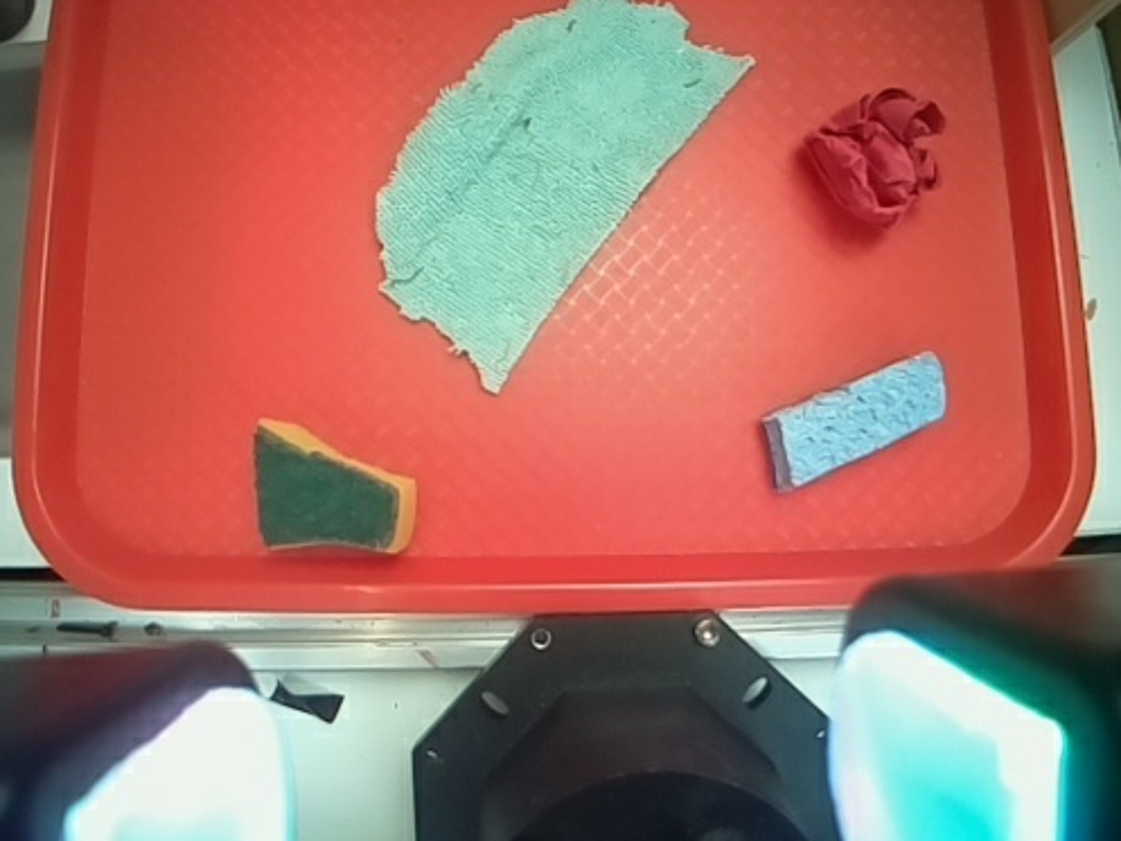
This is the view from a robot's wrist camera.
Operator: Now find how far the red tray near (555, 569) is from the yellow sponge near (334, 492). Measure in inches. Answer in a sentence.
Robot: The distance of the yellow sponge near (334, 492) from the red tray near (555, 569) is about 3.4 inches.
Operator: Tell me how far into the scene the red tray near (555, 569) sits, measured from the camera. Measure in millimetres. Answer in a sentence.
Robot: From the viewpoint of this photo, the red tray near (555, 569) is 280 millimetres away.
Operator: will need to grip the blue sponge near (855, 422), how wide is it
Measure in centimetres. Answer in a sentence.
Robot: To fit around the blue sponge near (855, 422), the fingers should spread 2.9 centimetres.
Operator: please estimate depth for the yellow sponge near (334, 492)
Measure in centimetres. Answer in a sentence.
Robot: The distance from the camera to the yellow sponge near (334, 492) is 26.5 centimetres.
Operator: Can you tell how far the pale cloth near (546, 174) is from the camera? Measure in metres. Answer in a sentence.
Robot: In camera coordinates, the pale cloth near (546, 174) has a depth of 0.300 metres.
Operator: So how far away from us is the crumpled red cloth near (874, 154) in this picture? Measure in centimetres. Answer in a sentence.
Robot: The estimated depth of the crumpled red cloth near (874, 154) from the camera is 27.7 centimetres.
